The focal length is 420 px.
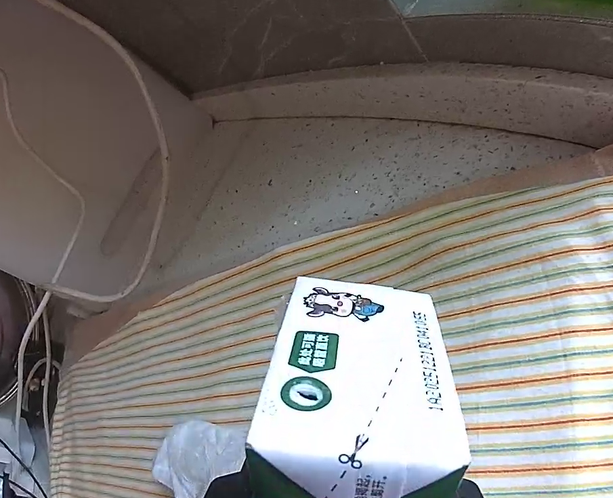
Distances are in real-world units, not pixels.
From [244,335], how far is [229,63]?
0.869ft

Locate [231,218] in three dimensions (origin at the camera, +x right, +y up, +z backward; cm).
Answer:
(-6.8, 2.9, -38.3)

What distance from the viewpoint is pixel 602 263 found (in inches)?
5.83

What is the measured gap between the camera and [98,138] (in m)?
0.422

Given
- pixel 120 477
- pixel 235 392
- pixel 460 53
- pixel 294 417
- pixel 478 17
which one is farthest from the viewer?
pixel 120 477

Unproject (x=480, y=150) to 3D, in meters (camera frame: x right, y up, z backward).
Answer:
(0.110, 0.068, -0.250)

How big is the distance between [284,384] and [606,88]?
0.690ft

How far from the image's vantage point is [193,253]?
1.299ft

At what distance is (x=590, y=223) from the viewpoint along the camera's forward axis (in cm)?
15.8

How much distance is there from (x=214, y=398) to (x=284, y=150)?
22.8 centimetres

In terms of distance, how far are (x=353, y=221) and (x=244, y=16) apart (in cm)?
18.8

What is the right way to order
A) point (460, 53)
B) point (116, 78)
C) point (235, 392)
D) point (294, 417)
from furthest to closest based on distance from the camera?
1. point (116, 78)
2. point (235, 392)
3. point (460, 53)
4. point (294, 417)

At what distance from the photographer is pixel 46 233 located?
1.326 ft

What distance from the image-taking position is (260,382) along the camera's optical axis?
24.8 centimetres

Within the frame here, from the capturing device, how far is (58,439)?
0.407 meters

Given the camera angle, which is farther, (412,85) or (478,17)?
(412,85)

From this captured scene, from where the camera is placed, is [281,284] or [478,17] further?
[281,284]

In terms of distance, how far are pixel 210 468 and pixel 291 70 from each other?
0.317m

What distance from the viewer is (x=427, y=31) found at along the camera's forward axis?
0.226 metres

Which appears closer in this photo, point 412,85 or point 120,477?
point 412,85

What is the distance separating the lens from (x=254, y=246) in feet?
1.121

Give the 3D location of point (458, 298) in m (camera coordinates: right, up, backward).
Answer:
(0.071, -0.022, -0.186)

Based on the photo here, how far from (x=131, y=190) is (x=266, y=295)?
0.914 ft
